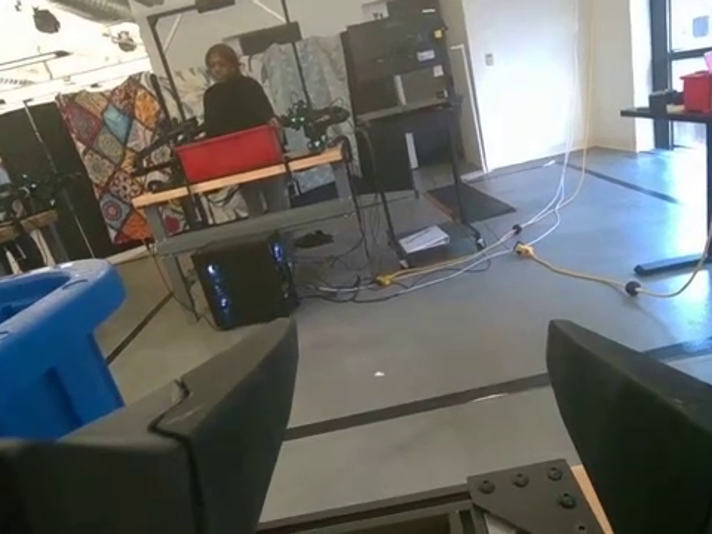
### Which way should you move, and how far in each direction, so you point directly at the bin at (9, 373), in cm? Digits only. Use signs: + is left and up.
[12.8, -2.9]

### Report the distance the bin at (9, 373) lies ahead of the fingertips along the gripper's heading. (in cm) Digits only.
3.2

